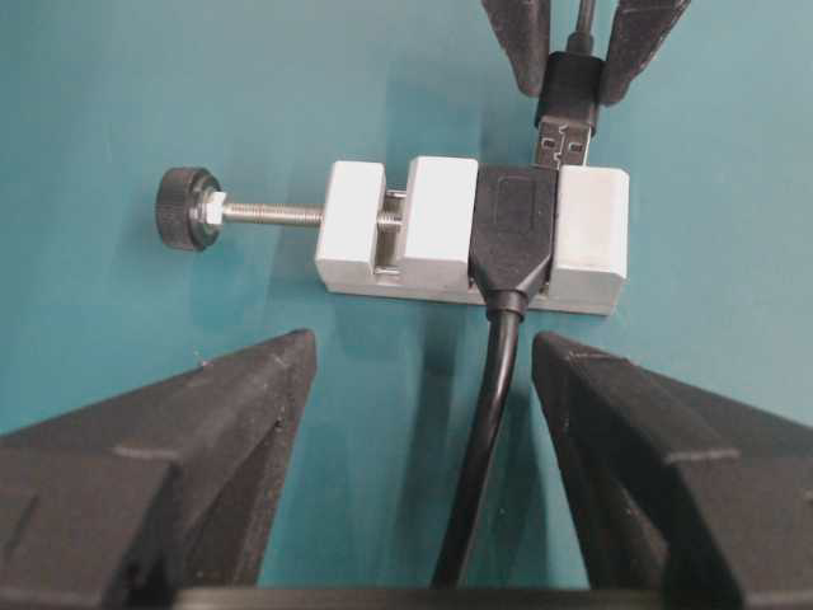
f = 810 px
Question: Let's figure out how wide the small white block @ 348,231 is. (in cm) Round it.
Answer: 1 centimeter

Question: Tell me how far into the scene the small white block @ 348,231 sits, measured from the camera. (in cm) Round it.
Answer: 17 centimeters

